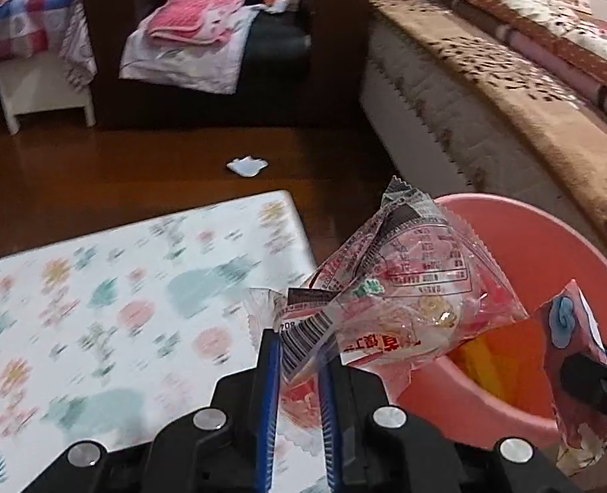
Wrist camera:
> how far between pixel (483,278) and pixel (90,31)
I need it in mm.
1362
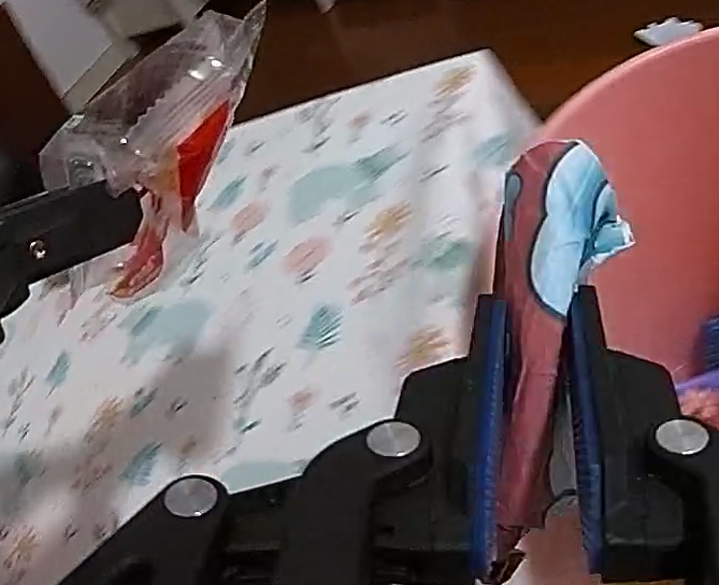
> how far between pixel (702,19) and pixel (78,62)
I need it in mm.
1942
